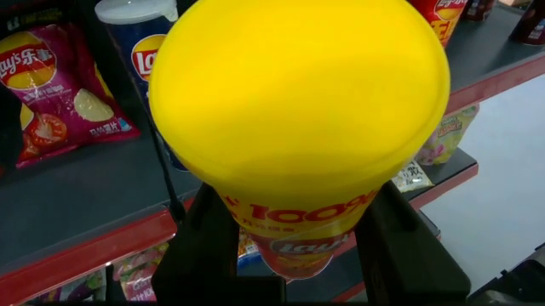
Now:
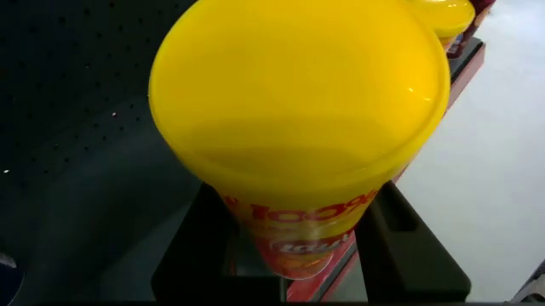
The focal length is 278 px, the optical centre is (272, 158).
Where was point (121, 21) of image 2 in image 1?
out of view
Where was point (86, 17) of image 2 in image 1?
out of view
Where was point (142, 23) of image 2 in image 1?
out of view
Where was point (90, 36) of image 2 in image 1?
out of view
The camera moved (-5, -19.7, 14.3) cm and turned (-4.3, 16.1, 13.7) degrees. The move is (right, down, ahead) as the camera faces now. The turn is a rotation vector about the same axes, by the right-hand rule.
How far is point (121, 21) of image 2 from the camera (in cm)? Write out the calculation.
Same point in image 1: out of view, so can't triangulate
Estimated depth ≈ 31.2 cm
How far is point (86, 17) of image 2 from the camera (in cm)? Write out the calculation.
Same point in image 1: out of view, so can't triangulate
Estimated depth ≈ 28.6 cm
